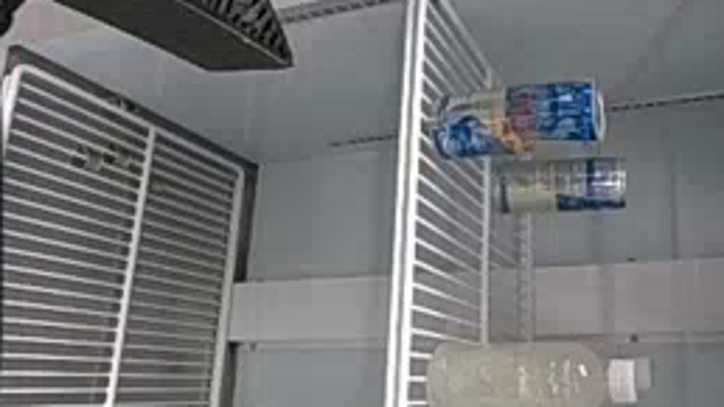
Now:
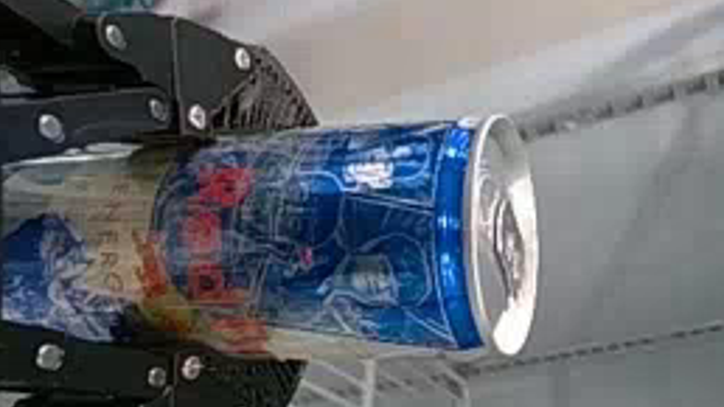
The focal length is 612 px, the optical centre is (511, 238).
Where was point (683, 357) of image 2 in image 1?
[684, 118]
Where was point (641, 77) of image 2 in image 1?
out of view
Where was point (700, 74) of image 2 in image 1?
out of view
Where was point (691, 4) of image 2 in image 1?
out of view
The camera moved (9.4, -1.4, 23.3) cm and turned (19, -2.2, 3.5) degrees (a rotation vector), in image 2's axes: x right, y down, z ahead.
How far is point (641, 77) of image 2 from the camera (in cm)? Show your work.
In image 1: out of view, so can't triangulate
Estimated depth ≈ 26.8 cm
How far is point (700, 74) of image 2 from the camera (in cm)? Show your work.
In image 1: out of view, so can't triangulate
Estimated depth ≈ 26.5 cm
